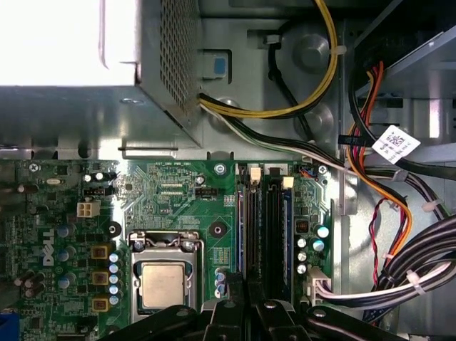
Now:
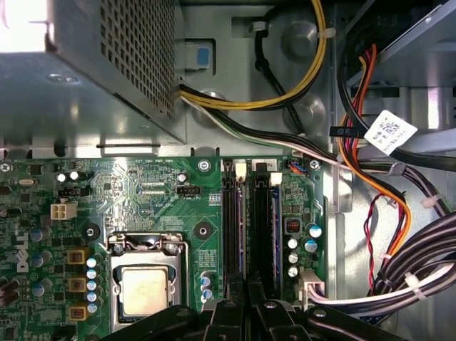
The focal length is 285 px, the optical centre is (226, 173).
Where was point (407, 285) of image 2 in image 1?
[408, 281]
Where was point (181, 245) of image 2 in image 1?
[197, 242]
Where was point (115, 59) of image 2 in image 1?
[166, 81]
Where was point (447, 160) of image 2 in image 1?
[446, 170]
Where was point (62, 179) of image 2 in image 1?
[88, 180]
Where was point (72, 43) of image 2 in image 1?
[147, 76]
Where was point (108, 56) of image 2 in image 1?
[163, 80]
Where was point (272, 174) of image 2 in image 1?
[285, 178]
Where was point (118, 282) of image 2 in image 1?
[138, 277]
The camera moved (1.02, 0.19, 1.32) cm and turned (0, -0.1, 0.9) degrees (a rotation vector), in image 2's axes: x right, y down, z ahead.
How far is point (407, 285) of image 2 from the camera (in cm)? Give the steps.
Same point in image 1: (408, 281)
Lens distortion: small
Without the rotation = (408, 281) rotated by (0, 0.1, -0.9) degrees = (410, 278)
Disparity in y = 278 - 285 = -7 px, too small to triangulate
Depth by eye ~ 12.5 cm
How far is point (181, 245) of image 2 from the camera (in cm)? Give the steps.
Same point in image 1: (197, 242)
Lens distortion: small
Without the rotation = (197, 242) rotated by (0, 0.1, -0.9) degrees = (199, 242)
Disparity in x = 199 - 181 = 18 px
Pixels from centre = 199 - 226 = -27 px
Depth = (focal length * move right - pixels from centre * move ahead) / disparity = (285 * 1.02 - (-27) * 1.32) / 18 = (290.7 - (-35.64)) / 18 = 326.34 / 18 = 18.1 cm
